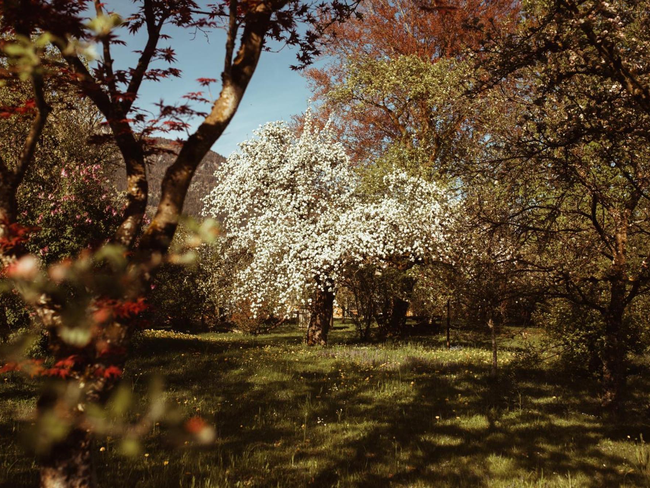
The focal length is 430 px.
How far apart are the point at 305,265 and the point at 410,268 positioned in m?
4.46

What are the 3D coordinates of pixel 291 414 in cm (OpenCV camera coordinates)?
(-63, 315, 802)

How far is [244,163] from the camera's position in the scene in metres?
17.5

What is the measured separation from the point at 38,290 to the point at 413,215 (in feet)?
48.1

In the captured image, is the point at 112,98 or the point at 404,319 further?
the point at 404,319

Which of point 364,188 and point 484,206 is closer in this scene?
point 484,206

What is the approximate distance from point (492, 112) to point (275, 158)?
10227 millimetres

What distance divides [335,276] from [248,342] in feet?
24.2

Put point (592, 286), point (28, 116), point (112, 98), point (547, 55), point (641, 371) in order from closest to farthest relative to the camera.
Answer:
point (112, 98) → point (28, 116) → point (547, 55) → point (592, 286) → point (641, 371)

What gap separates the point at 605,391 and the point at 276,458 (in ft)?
21.7

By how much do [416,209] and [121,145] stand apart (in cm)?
1406

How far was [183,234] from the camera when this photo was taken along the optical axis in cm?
3510

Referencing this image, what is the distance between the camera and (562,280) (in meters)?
8.37

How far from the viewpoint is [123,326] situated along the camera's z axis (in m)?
3.23

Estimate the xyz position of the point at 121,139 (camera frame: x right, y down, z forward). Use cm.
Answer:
(-187, -96, 391)

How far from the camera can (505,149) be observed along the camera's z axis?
283 inches

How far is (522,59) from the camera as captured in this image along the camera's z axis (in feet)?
19.6

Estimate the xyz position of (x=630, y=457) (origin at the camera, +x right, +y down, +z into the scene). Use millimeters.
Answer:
(4255, 2972, 6206)

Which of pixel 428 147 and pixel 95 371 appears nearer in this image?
pixel 95 371

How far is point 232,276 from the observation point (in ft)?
94.7

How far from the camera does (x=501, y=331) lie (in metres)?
14.1

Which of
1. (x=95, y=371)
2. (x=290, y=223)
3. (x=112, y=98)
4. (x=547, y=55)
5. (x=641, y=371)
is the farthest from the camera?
(x=290, y=223)

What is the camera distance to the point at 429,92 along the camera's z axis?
65.1ft
